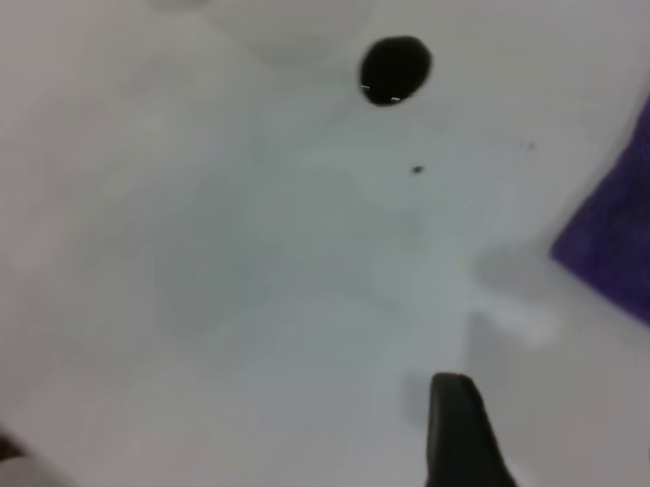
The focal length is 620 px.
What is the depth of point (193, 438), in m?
0.334
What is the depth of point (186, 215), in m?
0.349
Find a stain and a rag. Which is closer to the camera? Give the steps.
Stain: pixel (395, 69), depth ≈ 32.5 cm
Rag: pixel (615, 249), depth ≈ 29.1 cm
Depths: 29.1 < 32.5
Closer to the camera: rag
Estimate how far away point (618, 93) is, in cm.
29.9
